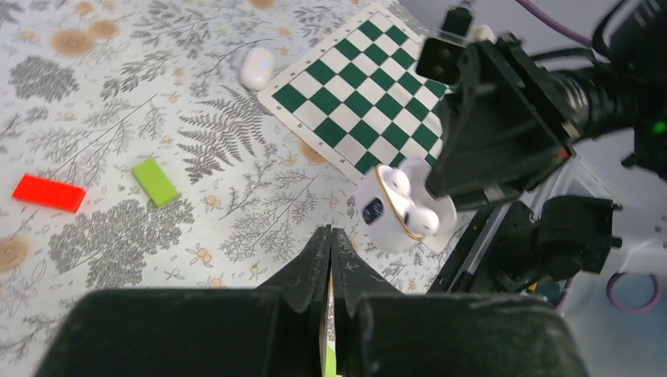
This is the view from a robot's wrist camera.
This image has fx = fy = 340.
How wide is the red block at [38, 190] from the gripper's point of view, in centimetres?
About 2.5 centimetres
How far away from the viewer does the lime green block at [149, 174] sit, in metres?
About 0.360 metres
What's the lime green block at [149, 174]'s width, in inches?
About 1.0 inches
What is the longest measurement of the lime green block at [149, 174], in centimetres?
About 5.1 centimetres
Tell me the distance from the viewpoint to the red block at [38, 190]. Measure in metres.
About 0.320 metres
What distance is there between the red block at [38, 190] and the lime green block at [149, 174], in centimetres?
About 9.5 centimetres
